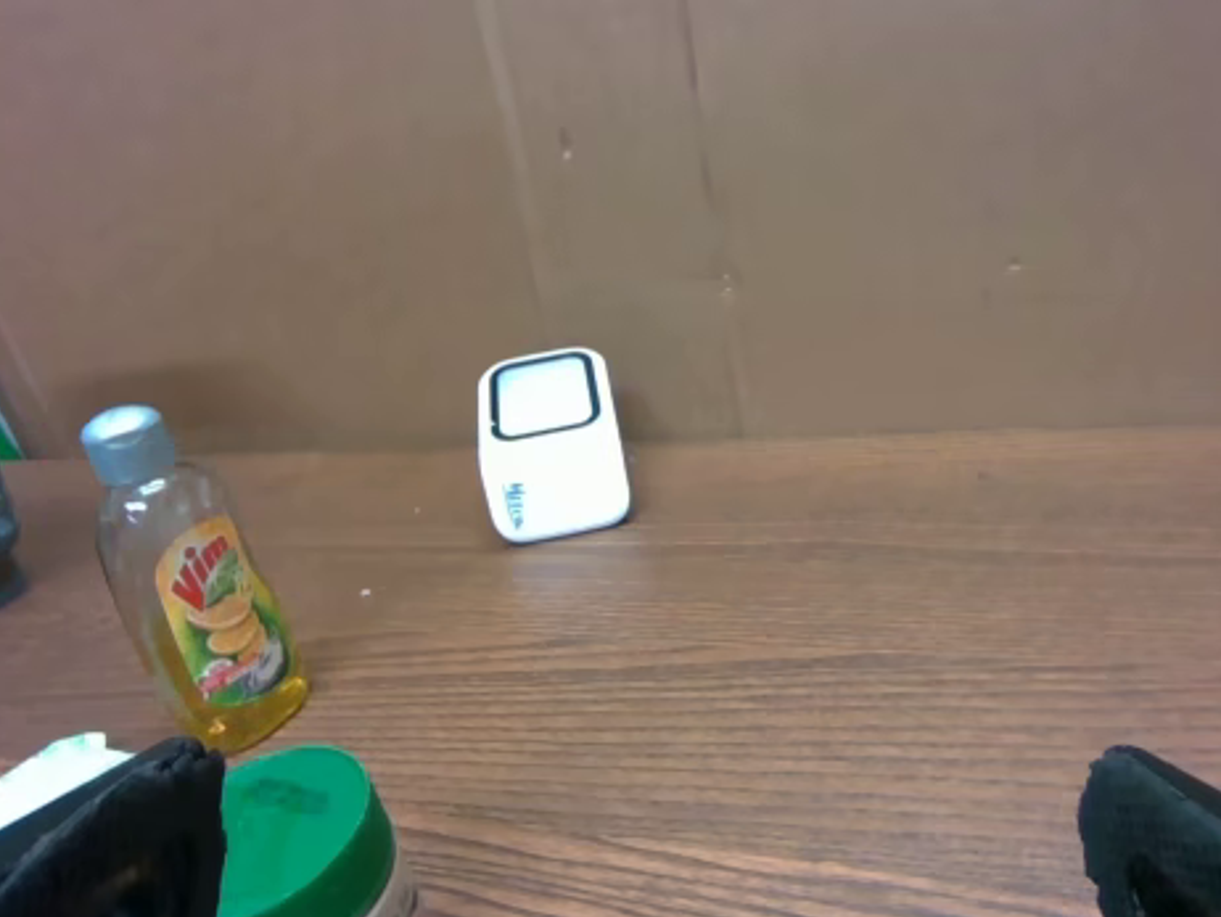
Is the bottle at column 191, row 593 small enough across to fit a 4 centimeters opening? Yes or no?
no

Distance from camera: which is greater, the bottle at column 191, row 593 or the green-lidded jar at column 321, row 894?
bottle

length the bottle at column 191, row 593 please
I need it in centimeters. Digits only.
16.4

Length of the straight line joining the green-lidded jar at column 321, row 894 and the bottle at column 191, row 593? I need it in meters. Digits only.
0.202

